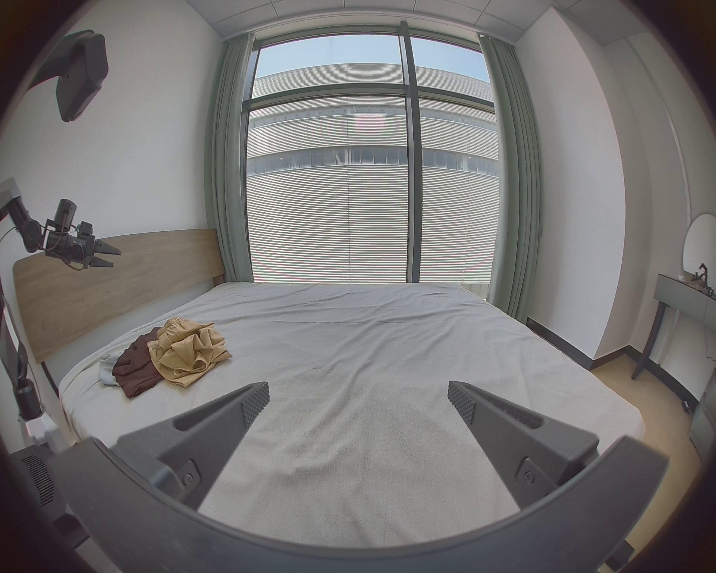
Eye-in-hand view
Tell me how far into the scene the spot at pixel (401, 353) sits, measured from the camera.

It's roughly 60.6 cm from the lens.

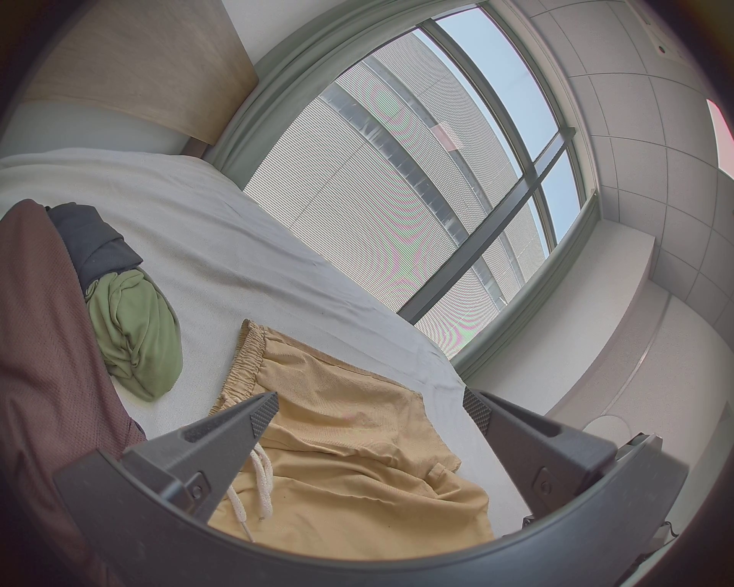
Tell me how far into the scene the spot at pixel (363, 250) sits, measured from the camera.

It's roughly 124.6 cm from the lens.

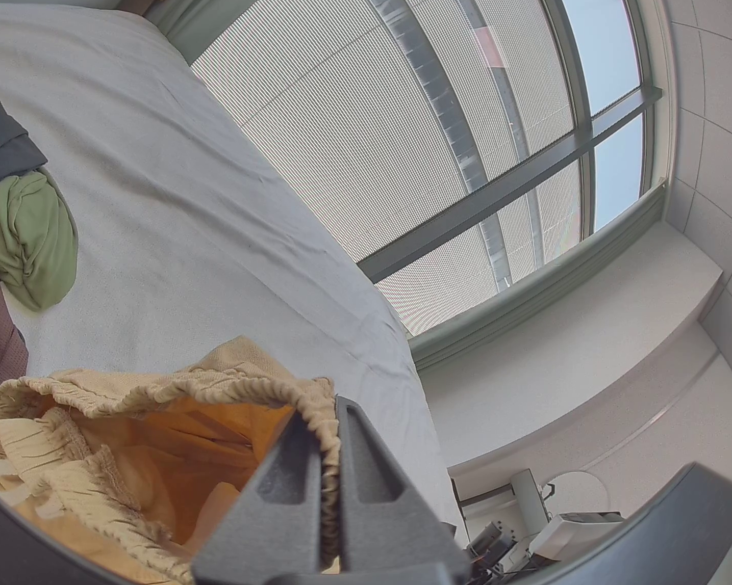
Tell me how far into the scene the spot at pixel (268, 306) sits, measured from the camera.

It's roughly 47.9 cm from the lens.

